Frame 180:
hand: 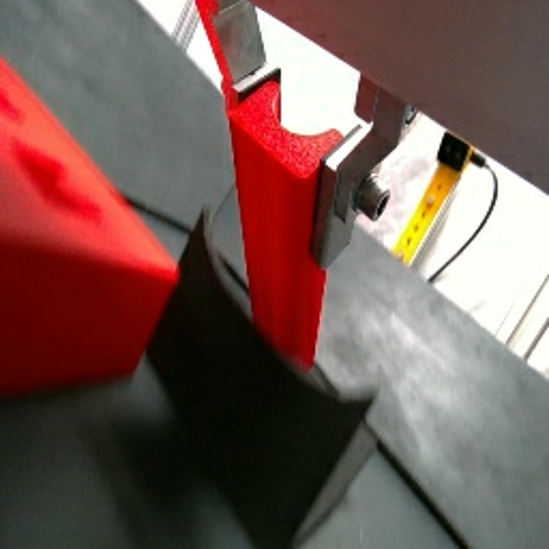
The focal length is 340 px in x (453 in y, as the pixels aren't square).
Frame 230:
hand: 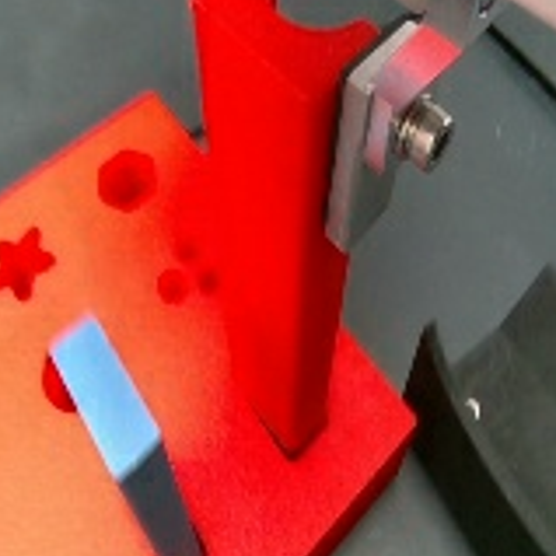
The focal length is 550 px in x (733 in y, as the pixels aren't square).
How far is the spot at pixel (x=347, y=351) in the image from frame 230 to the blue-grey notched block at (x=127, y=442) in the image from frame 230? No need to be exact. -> 0.15 m
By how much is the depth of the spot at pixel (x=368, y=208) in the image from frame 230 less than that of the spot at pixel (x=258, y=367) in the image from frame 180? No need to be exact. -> 0.02 m
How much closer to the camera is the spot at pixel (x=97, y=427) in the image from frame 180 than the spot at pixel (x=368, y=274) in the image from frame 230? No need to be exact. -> 0.21 m
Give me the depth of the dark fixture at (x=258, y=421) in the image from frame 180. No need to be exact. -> 0.15 m
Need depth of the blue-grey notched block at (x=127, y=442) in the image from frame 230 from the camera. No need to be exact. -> 0.15 m
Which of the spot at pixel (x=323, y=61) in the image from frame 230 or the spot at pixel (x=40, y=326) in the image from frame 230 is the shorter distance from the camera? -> The spot at pixel (x=323, y=61) in the image from frame 230
